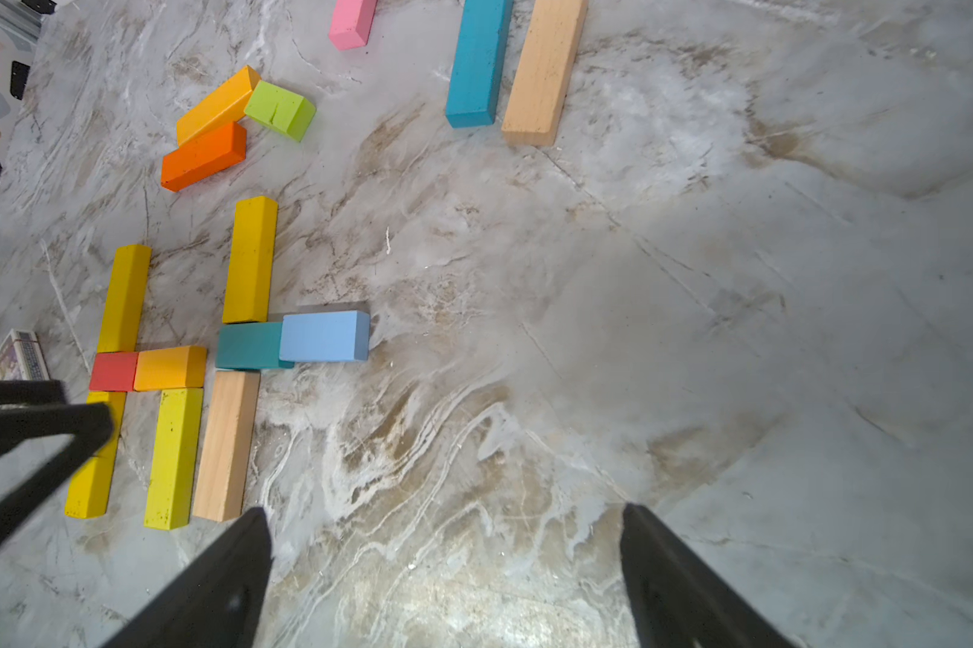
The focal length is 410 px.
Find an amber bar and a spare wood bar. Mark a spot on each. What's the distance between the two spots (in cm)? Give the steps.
Amber bar: pixel (218, 104), depth ≈ 35.5 cm
Spare wood bar: pixel (544, 65), depth ≈ 23.9 cm
Difference across the image ≈ 25.8 cm
Depth difference = 35.5 - 23.9 = 11.6 cm
Total distance = √(difference across the image² + depth difference²) = √(25.8² + 11.6²) = 28.3 cm
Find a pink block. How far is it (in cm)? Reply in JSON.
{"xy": [356, 6], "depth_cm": 31.2}
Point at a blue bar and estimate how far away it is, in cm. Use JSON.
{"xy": [479, 52], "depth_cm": 25.9}
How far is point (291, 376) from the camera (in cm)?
27.9
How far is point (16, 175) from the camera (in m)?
0.52
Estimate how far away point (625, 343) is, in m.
0.20
